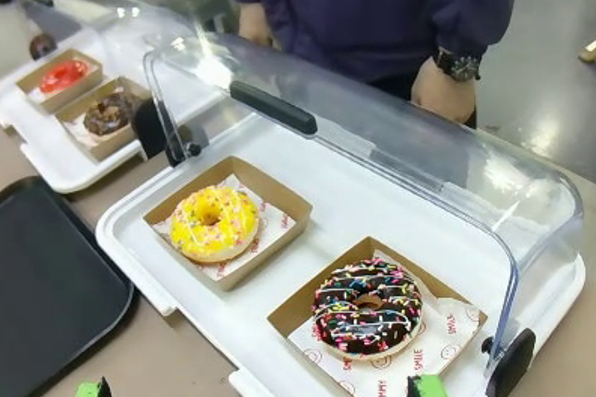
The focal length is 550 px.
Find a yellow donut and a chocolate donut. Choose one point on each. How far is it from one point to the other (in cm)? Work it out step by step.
Yellow donut: pixel (214, 223), depth ≈ 56.6 cm
Chocolate donut: pixel (369, 306), depth ≈ 44.4 cm
Offset across the image ≈ 16.0 cm
Depth offset = 56.6 - 44.4 = 12.2 cm
Distance = sqrt(offset across the image^2 + depth offset^2) = sqrt(16.0^2 + 12.2^2) = 20.1 cm
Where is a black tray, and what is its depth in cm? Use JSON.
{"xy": [14, 293], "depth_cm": 57.9}
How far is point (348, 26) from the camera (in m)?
0.720
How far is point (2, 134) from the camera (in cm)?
83.4
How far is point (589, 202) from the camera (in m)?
1.602
